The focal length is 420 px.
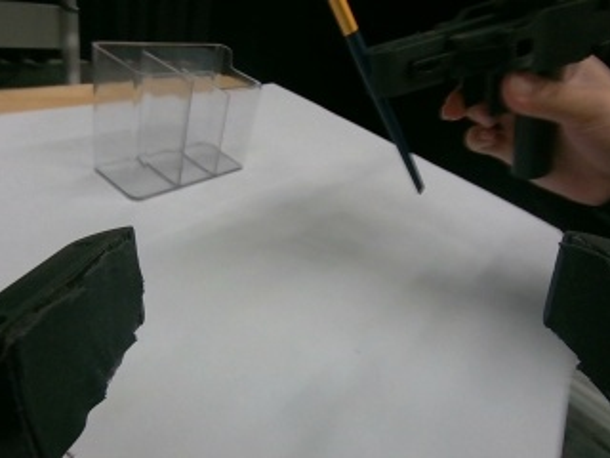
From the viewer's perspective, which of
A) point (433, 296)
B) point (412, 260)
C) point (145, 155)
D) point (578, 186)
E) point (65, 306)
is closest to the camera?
point (65, 306)

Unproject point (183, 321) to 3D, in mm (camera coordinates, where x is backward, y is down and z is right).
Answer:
(-245, 55, -72)

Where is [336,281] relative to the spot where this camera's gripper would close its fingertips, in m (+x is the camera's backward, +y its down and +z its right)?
(-0.201, 0.032, 0.014)

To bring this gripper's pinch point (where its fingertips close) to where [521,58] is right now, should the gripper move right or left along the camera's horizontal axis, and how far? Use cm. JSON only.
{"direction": "right", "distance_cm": 10.0}

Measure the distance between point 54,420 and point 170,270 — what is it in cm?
22.3

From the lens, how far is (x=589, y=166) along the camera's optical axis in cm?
26.3

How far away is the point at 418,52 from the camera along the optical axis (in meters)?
0.217

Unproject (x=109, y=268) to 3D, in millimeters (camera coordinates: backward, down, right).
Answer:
(-75, 7, -35)

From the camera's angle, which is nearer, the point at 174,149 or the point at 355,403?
the point at 355,403

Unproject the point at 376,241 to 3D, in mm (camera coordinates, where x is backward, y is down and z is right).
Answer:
(-377, 11, 65)

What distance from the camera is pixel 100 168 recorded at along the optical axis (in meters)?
0.337

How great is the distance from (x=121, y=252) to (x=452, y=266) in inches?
13.59

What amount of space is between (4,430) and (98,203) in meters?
0.284

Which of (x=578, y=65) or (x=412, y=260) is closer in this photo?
(x=578, y=65)

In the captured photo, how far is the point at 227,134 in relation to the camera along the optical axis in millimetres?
367

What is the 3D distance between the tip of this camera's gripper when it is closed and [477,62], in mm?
160

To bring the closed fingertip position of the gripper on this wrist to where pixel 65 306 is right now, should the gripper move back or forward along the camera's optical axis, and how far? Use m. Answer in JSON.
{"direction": "back", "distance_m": 0.051}

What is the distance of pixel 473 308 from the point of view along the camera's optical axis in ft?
1.102

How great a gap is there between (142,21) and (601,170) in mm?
2381

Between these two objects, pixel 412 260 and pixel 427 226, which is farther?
pixel 427 226

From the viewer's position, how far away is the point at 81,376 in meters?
0.066

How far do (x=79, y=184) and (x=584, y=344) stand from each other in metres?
0.341

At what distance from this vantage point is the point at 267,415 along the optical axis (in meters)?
0.213

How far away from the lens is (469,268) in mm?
384

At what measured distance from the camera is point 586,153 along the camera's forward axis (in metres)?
0.253

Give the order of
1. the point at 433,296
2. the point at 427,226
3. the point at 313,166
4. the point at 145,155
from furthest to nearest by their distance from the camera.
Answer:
the point at 313,166, the point at 427,226, the point at 433,296, the point at 145,155

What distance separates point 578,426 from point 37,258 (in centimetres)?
36.0
